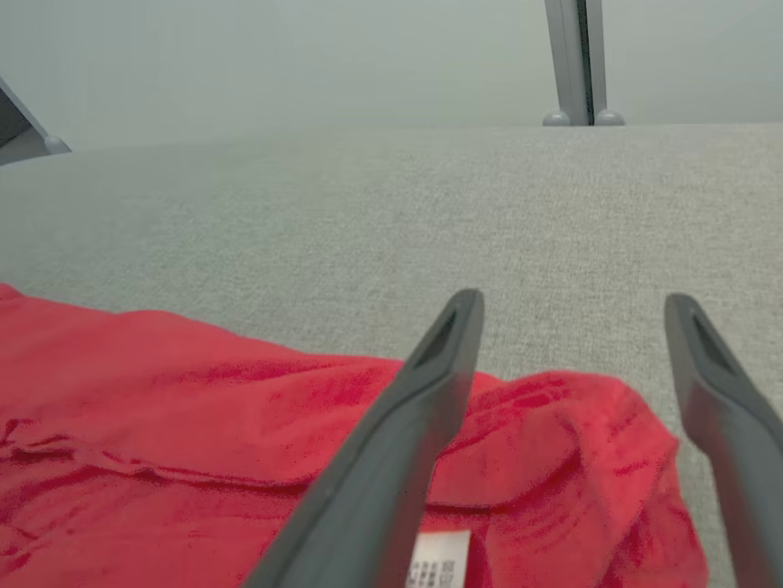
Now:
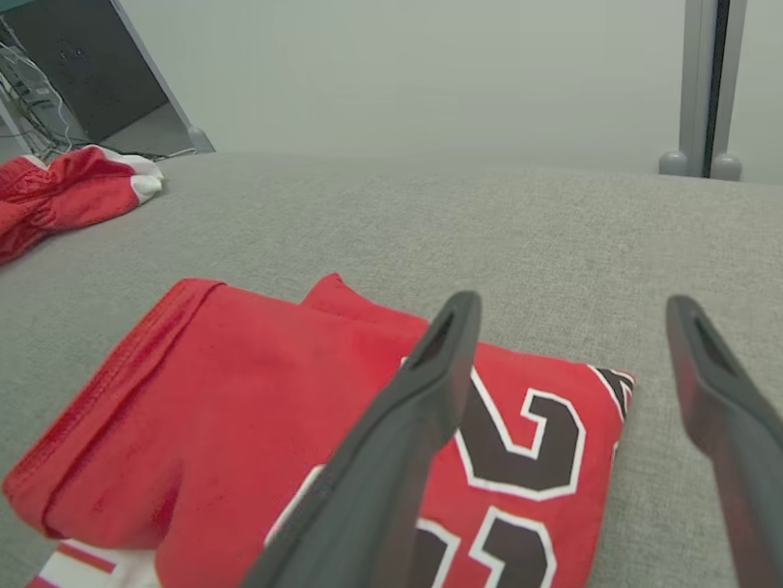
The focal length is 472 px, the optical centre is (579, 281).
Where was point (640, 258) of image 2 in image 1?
[450, 203]
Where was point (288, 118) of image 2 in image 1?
[148, 114]
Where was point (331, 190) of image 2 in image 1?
[142, 173]
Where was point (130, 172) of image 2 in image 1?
out of view
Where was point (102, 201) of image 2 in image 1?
out of view
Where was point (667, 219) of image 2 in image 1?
[492, 163]
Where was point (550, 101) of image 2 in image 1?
[419, 68]
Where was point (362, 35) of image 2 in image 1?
[207, 13]
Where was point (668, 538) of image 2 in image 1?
hidden
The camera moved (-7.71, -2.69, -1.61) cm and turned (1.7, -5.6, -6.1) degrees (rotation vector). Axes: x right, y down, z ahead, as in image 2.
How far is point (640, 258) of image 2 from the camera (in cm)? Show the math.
Same point in image 1: (450, 203)
Lens distortion: small
With the camera's turn undone = (450, 203) rotated by (-1.7, 5.6, 6.1) degrees = (507, 208)
Disparity in x = 507 - 640 = -133 px
Pixels from centre = 507 - 579 = -72 px
Depth = (focal length · move right - pixels from centre · move ahead) / disparity = (472 · (-7.71) - (-72) · (-1.61)) / (-133) = (-3639.12 - 115.92) / (-133) = -3755.04 / (-133) = 28.2 cm
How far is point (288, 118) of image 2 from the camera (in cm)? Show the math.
Same point in image 1: (148, 114)
Lens distortion: too large to triangulate
Depth ≈ 83.9 cm
